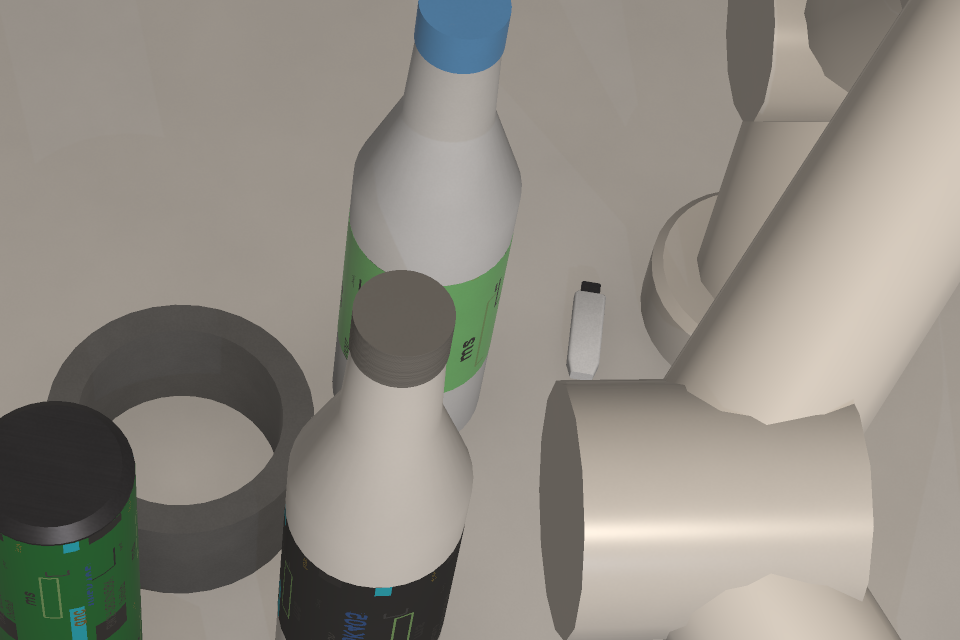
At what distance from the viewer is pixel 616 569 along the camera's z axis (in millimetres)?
530

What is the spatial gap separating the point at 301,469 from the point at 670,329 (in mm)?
242

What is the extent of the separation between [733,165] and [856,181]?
286 millimetres

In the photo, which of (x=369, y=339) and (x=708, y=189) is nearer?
(x=369, y=339)

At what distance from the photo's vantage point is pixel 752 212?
32.89 inches

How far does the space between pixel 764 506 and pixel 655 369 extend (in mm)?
376

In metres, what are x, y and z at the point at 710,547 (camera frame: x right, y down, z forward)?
(0.056, 0.055, 0.531)

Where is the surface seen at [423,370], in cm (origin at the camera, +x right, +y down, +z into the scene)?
(-1.6, 1.5, 63.2)

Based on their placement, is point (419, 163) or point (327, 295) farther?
point (327, 295)

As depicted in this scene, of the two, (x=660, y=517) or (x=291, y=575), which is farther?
(x=291, y=575)

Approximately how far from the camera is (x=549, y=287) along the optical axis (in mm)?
925

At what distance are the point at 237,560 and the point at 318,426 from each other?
0.149 meters

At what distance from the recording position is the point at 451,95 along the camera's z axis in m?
0.715

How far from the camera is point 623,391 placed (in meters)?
0.548

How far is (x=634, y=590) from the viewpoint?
53.3 cm

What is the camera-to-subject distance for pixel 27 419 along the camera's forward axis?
70.9cm

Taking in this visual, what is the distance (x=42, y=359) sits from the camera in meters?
0.879
